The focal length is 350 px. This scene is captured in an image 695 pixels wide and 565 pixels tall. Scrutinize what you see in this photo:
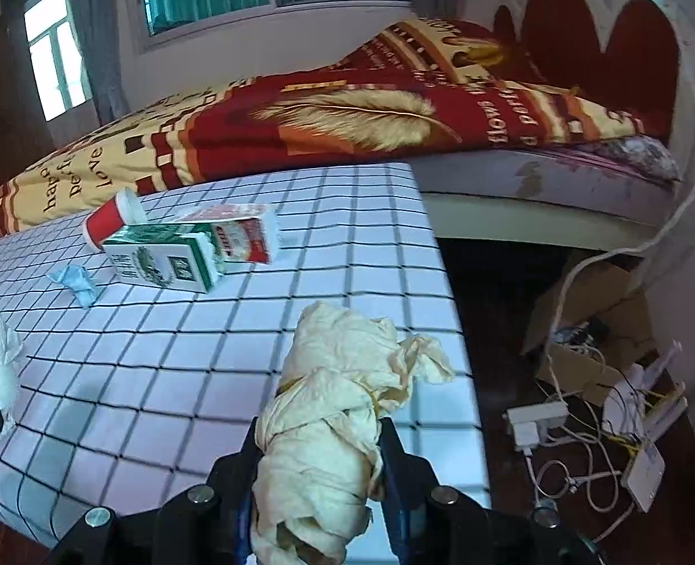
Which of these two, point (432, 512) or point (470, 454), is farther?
point (470, 454)

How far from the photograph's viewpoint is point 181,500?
0.062 metres

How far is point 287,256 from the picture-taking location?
33.4cm

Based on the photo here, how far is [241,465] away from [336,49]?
6.802ft

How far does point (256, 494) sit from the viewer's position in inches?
2.86

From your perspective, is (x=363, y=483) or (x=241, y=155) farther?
(x=241, y=155)

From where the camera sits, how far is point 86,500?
14.0 centimetres

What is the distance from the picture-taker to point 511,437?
23.25 inches

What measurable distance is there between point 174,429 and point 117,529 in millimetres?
153

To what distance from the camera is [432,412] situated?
18.9cm

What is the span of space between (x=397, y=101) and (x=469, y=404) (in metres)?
0.531

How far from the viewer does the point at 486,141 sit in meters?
0.540

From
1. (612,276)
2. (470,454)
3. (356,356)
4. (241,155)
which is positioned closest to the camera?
(356,356)

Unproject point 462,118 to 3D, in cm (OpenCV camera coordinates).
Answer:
(19.8, -28.6, 53.4)

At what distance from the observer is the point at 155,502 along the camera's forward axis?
145mm

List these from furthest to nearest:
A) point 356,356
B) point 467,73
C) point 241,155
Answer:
point 467,73, point 241,155, point 356,356

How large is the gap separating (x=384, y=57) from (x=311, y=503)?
5.332 ft

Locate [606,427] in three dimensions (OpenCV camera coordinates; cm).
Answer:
(58.7, 28.6, 56.8)

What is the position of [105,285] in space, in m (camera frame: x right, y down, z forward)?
(-0.279, -0.007, 0.336)

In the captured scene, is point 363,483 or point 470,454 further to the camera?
point 470,454

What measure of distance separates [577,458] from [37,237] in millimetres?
1211

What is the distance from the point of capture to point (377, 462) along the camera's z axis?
8.6 cm

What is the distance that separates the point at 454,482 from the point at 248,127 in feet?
1.935
